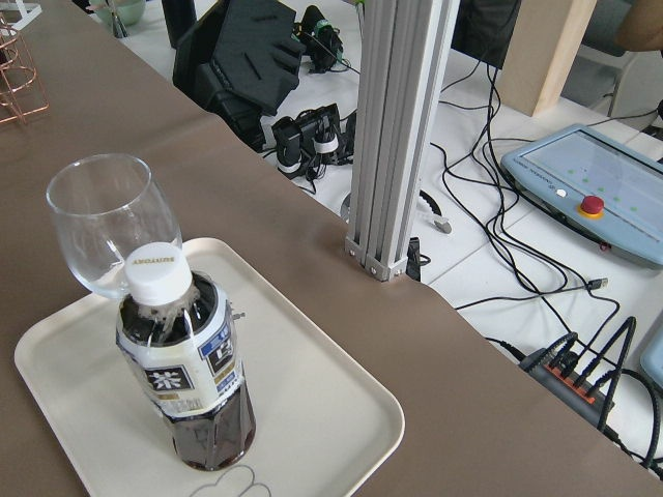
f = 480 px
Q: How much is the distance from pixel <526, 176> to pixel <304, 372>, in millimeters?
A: 534 millimeters
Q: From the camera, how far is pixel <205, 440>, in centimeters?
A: 31.8 centimeters
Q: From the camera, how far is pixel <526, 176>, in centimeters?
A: 75.8 centimeters
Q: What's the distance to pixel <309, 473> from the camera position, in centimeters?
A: 35.7 centimeters
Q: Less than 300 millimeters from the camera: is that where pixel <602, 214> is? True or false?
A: false
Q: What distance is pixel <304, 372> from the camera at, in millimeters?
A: 399 millimeters
